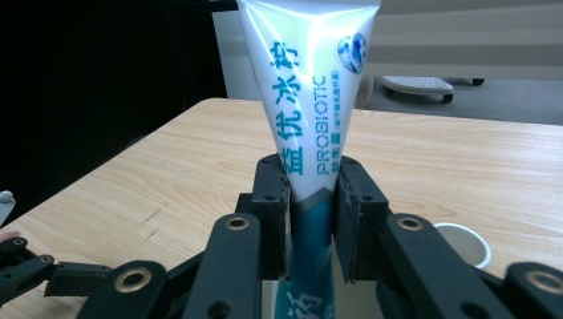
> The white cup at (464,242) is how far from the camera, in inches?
It's about 8.2 inches away.
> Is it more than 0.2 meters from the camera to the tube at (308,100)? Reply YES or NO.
NO
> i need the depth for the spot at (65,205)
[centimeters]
Depth: 32.2 centimeters.
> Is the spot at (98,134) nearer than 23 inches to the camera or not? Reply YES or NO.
NO
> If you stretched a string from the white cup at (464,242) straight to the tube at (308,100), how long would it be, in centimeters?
~19.6 centimeters
